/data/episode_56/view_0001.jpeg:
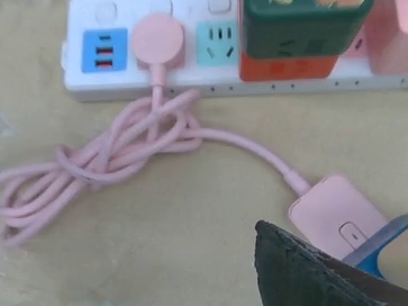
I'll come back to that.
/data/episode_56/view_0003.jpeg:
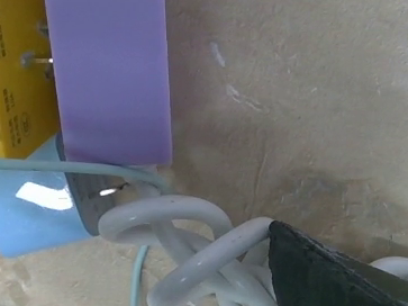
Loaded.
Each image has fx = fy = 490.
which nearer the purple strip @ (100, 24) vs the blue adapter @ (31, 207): The purple strip
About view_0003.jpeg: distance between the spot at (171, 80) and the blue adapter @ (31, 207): 2.7in
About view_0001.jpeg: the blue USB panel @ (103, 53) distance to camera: 13.8in
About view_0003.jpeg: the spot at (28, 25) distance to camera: 5.6in
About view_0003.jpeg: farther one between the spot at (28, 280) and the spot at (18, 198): The spot at (28, 280)
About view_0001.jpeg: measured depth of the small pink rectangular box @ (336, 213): 12.5in
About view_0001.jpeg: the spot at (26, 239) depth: 13.5in
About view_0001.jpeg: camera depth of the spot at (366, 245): 11.4in
